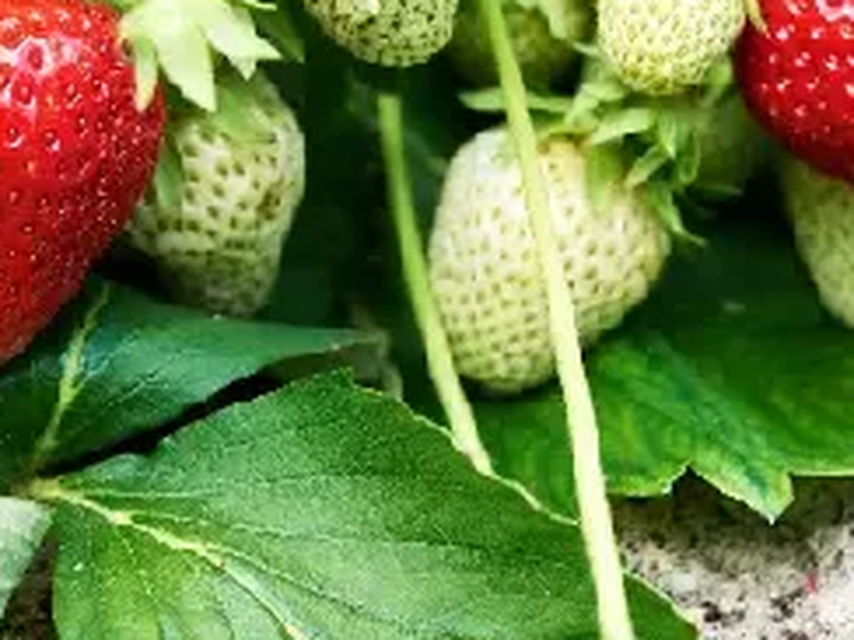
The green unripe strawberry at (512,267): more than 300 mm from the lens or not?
yes

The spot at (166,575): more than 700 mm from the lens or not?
no

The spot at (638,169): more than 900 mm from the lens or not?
no

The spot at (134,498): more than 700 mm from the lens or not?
no

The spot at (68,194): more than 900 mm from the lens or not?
no

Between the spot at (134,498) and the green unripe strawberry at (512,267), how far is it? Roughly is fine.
It's about 5 cm.

